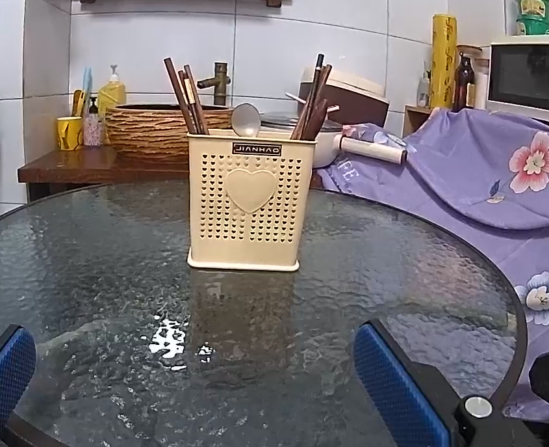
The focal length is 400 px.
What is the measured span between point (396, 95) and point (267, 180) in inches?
49.28

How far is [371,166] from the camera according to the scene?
1031 mm

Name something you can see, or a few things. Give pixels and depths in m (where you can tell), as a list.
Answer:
- purple flower cloth (521,189): 0.847 m
- spoon (247,119): 0.448 m
- cream holder (247,205): 0.445 m
- round glass bench (80,267)
- microwave (540,75)

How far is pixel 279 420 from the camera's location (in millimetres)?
256

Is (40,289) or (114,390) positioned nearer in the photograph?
(114,390)

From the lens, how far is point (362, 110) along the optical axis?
1.223 m

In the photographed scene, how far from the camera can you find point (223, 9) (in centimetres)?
126.3

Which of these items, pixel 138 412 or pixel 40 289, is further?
pixel 40 289

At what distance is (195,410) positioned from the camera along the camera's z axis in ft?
0.830

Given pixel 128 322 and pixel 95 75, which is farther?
pixel 95 75

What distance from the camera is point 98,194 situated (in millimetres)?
713

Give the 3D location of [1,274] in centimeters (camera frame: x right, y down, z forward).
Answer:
(-30.9, 6.3, 37.6)

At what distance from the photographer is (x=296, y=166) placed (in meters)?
0.438

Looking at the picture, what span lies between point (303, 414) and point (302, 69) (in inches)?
52.16

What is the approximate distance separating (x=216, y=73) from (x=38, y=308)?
109.0 centimetres

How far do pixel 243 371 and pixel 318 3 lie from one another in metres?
1.388

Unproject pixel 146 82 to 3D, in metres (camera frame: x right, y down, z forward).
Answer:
(-0.440, -0.499, 1.294)

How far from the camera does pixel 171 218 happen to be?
0.629 metres
